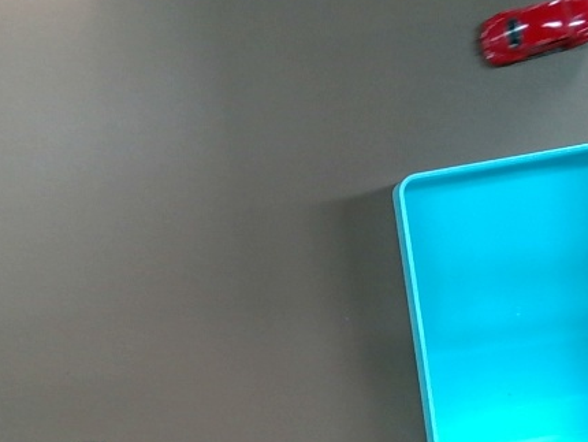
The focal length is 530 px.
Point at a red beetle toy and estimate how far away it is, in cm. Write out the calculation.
Position in the image: (564, 23)
Opposite edges: (534, 5), (548, 53)
Apparent size = sqrt((548 - 534)^2 + (53 - 5)^2) = 50 px
True size: about 4.6 cm
Distance from the camera = focal length * true size / apparent size = 530 * 4.6 / 50 = 48.8 cm
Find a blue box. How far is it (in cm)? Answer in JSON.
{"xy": [554, 260], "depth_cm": 54.5}
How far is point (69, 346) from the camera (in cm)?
56.6
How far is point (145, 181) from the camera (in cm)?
53.4
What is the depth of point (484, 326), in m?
0.558
